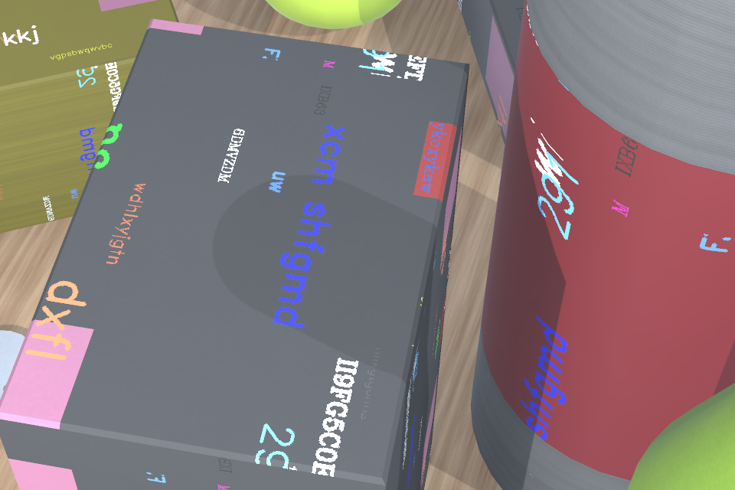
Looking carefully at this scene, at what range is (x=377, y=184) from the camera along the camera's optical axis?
26.0 centimetres

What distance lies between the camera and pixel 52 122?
415 millimetres

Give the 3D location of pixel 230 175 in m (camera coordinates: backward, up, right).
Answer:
(-0.261, 0.012, -0.025)

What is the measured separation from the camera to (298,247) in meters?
0.251

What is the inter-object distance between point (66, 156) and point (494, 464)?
154 millimetres

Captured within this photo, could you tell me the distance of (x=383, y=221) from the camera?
0.255 m

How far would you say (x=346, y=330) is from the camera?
9.49 inches

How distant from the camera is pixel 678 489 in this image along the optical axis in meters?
0.223

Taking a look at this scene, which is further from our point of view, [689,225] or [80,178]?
[80,178]

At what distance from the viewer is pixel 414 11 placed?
508 millimetres

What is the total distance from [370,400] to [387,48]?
28.0cm

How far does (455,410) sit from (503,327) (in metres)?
0.067

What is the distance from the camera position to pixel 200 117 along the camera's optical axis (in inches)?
10.61

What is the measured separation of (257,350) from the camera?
0.238m

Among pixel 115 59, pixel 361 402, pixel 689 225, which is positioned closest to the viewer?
pixel 361 402

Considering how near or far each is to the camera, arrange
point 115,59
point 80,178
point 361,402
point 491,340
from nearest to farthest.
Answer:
point 361,402 → point 491,340 → point 115,59 → point 80,178

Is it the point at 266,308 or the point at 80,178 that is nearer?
the point at 266,308

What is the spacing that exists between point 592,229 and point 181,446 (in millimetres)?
104

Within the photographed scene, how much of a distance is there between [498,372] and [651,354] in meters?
0.061

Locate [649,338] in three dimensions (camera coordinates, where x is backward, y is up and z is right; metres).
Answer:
(-0.306, -0.020, 0.060)

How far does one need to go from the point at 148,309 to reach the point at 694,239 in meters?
0.106

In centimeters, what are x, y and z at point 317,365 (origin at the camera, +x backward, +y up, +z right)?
(-23.7, -2.0, -0.8)

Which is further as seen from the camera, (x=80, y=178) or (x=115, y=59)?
(x=80, y=178)
